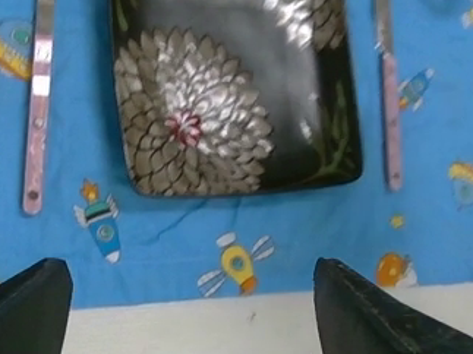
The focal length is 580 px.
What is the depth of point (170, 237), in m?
0.40
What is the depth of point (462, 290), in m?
0.51
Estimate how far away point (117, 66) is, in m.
0.37
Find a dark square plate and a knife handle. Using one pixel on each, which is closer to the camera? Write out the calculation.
Dark square plate: pixel (237, 89), depth ≈ 42.4 cm
Knife handle: pixel (390, 70), depth ≈ 49.6 cm
Comparison: 42.4 < 49.6
Closer to the camera: dark square plate
